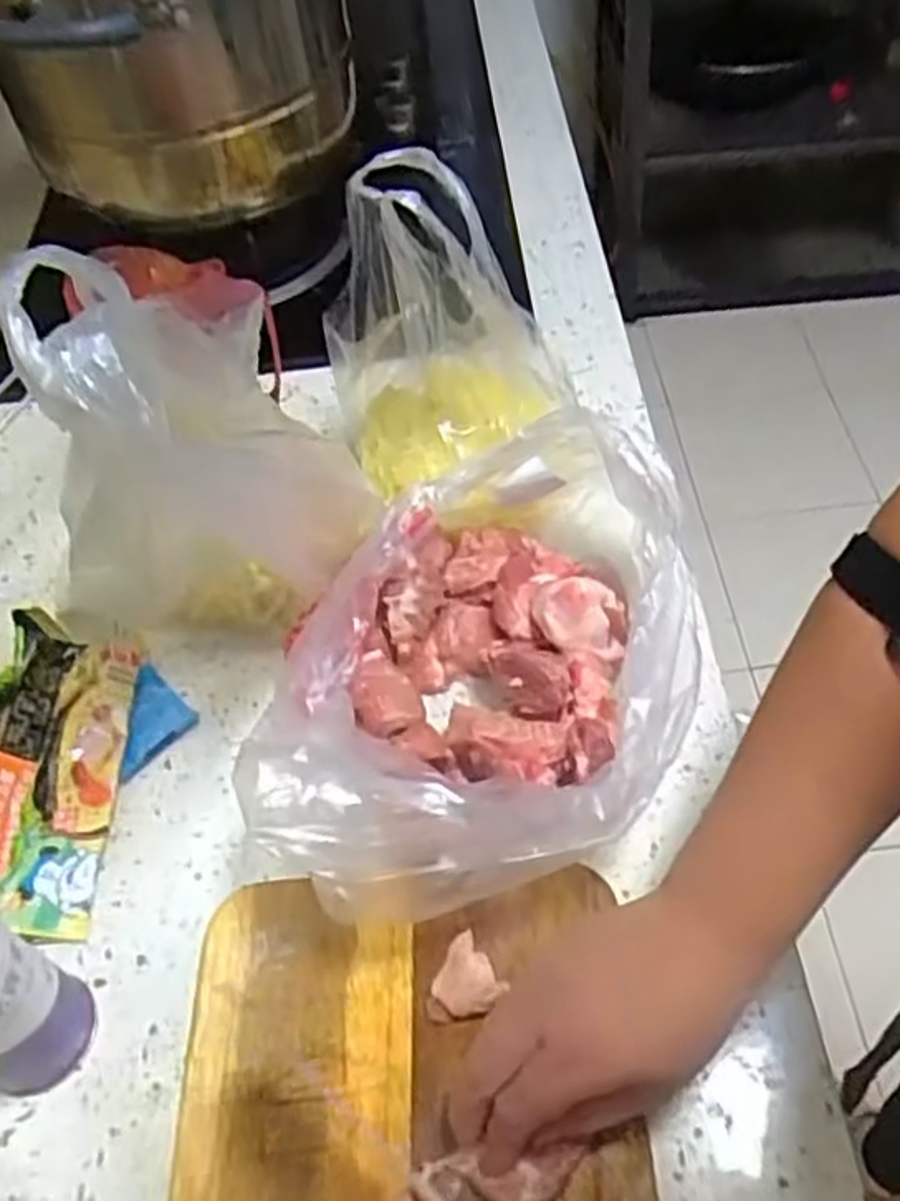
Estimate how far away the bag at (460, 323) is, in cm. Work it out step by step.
Edges: (356, 170), (498, 446)
Actual span ≈ 19.0 cm
Apparent span = √((498 − 356)² + (446 − 170)²) = 310 px
Focal length ≈ 980 px
Depth = focal length × actual span ÷ apparent span = 980 × 19.0 ÷ 310 = 60.1 cm
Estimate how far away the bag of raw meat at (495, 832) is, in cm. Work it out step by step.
Edges: (479, 456), (479, 902)
Actual span ≈ 23.3 cm
Apparent span = 902 − 456 = 446 px
Depth = focal length × actual span ÷ apparent span = 980 × 23.3 ÷ 446 = 51.2 cm
